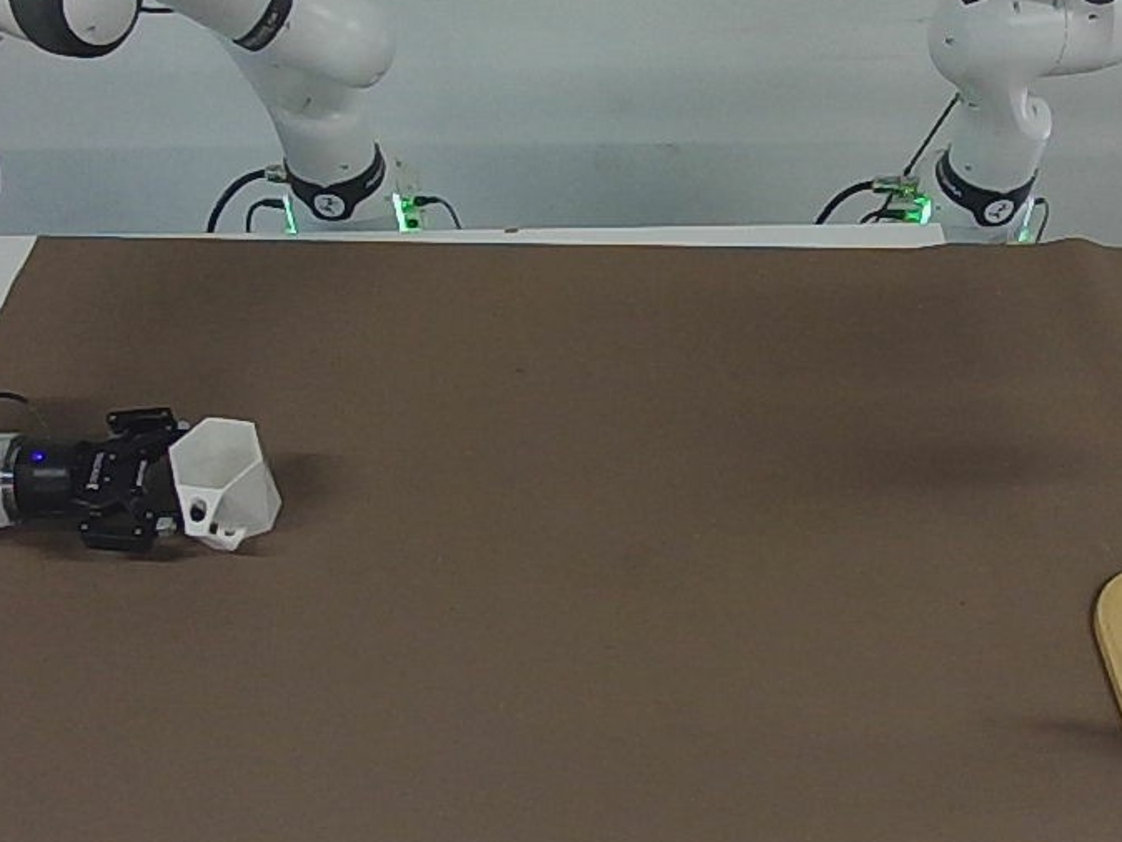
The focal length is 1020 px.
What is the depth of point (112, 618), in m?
0.95
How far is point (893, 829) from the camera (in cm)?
85.0
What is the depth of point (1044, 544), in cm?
100.5
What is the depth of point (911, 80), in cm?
179.4
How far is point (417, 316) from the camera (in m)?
1.17
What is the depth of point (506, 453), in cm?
106.4
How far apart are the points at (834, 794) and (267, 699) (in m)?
0.50
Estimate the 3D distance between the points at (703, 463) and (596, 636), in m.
0.22
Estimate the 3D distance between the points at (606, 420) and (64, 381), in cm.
58.8
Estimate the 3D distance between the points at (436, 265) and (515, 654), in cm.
51.2
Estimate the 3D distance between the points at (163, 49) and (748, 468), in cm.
129.4
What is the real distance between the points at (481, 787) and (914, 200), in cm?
97.3
